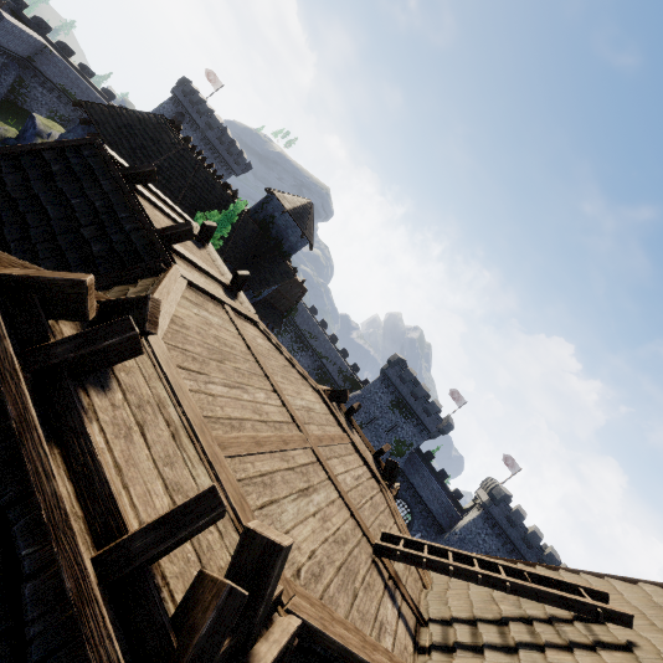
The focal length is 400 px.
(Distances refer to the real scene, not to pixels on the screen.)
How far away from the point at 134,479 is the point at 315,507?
2.72m

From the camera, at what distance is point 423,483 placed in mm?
51053

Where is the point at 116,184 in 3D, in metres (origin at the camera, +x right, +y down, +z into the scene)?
(-3.41, -2.36, 6.47)

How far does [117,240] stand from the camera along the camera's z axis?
5888 mm

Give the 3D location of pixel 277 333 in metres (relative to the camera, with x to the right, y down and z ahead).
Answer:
(-8.09, 0.20, 61.79)

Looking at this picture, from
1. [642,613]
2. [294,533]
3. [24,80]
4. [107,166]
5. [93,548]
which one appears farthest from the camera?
[24,80]

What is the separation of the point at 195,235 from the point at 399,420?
45893mm

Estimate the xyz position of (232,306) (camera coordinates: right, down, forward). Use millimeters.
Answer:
(-1775, -476, 7365)

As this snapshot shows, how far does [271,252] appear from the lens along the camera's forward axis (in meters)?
33.3

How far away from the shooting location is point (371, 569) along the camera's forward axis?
501cm

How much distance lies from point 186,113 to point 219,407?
216ft

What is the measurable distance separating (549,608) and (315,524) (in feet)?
11.9

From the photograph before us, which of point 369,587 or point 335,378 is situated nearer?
point 369,587

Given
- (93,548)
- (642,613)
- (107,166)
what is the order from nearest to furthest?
(93,548)
(642,613)
(107,166)

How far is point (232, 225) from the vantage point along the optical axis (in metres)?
29.1

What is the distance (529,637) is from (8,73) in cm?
6066

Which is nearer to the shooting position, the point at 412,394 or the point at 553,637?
the point at 553,637

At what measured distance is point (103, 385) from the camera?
287cm

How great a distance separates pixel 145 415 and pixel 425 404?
163ft

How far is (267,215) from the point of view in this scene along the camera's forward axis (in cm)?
3305

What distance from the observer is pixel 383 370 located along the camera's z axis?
52542 mm

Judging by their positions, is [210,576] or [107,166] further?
[107,166]

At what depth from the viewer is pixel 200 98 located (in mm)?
57296
